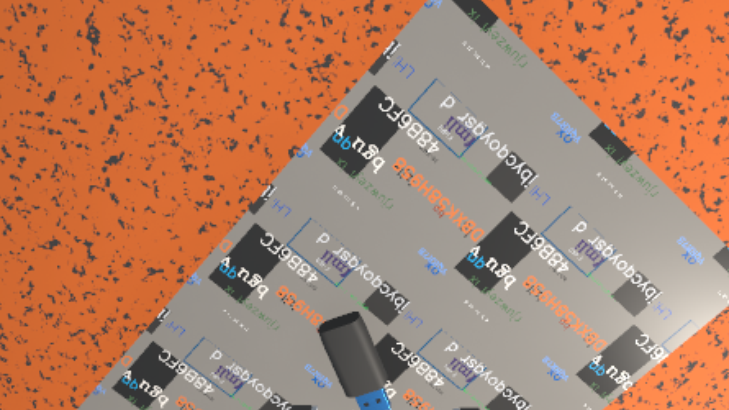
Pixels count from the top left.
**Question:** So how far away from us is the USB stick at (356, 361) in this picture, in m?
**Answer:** 0.18 m

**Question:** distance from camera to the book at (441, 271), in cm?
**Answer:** 18 cm

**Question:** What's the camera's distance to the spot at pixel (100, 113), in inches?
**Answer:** 8 in

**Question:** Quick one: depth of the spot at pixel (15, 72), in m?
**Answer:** 0.20 m

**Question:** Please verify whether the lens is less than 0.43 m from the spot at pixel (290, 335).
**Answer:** Yes

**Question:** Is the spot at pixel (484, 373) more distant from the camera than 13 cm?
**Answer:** Yes

